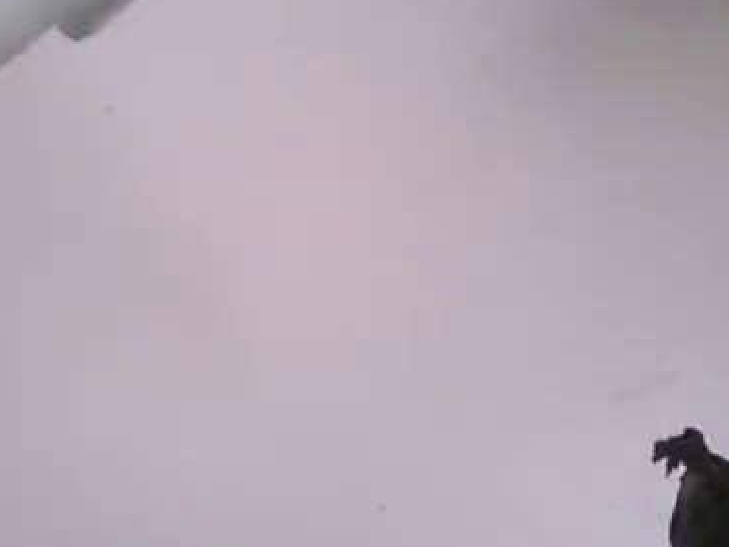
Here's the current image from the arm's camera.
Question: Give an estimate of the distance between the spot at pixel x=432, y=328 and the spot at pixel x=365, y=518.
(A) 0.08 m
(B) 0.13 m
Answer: (A) 0.08 m

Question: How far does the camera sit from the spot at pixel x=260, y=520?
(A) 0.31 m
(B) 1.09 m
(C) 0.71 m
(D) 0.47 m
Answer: (A) 0.31 m

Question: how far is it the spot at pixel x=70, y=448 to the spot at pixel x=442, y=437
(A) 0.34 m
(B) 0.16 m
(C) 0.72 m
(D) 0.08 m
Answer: (B) 0.16 m

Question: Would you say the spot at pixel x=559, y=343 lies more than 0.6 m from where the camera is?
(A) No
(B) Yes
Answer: (A) No

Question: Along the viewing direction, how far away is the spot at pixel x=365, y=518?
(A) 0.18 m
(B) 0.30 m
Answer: (B) 0.30 m

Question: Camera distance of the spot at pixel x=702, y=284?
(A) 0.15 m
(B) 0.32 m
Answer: (B) 0.32 m

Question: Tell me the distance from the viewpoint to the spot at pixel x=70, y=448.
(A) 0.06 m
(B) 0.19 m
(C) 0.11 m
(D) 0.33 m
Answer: (D) 0.33 m

